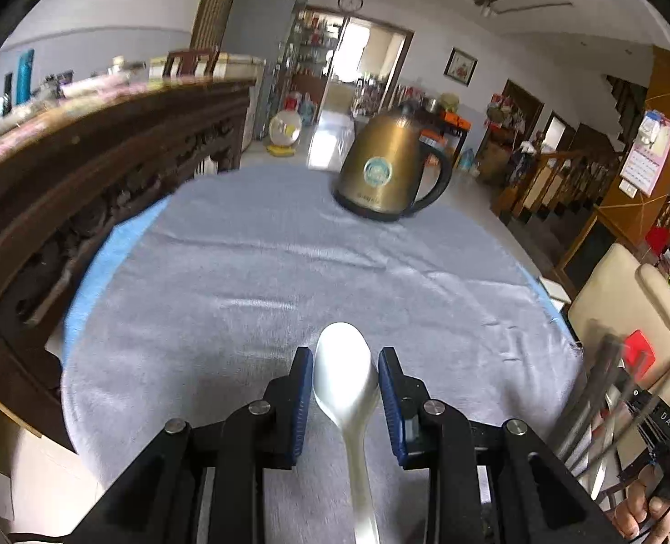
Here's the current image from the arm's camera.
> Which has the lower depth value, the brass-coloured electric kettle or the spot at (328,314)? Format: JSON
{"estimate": "spot at (328,314)"}
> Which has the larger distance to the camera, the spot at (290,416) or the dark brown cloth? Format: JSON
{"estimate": null}
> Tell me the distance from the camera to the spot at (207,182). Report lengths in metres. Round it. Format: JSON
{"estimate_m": 0.50}
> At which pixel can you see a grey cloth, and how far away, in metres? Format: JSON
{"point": [261, 281], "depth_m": 0.34}
